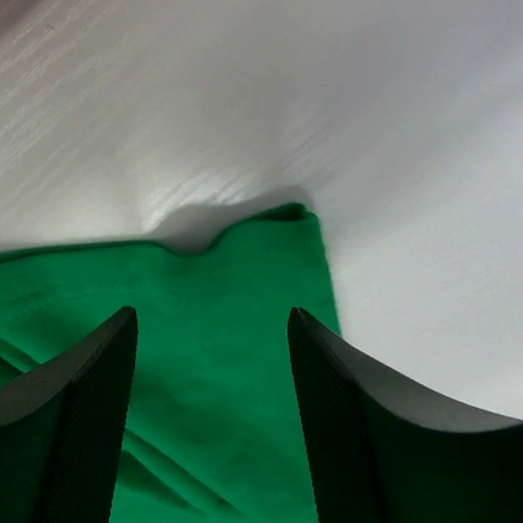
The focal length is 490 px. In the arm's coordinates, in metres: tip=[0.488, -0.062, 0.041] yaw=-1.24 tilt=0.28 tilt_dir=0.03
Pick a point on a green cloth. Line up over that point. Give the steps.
Green cloth: pixel (213, 471)
Going straight down, the gripper lands at: (205, 273)
Error right in the picture ~ 0.003 m
Error up in the picture ~ -0.121 m
Picture right, in the arm's axes = (cos(yaw), sin(yaw)) = (cos(-1.24), sin(-1.24)) = (0.325, -0.946)
Picture up, in the arm's axes = (-sin(yaw), cos(yaw)) = (0.946, 0.325)
Move = error right * picture right + error up * picture up = 0.003 * (0.325, -0.946) + (-0.121) * (0.946, 0.325) = (-0.113, -0.042) m
New position = tip + move = (0.488, -0.062) + (-0.113, -0.042) = (0.375, -0.104) m
Distance to move = sqrt((-0.113)**2 + (-0.042)**2) = 0.121 m
Lined up already (within 0.02 m)? 0.121 >= 0.02, so no
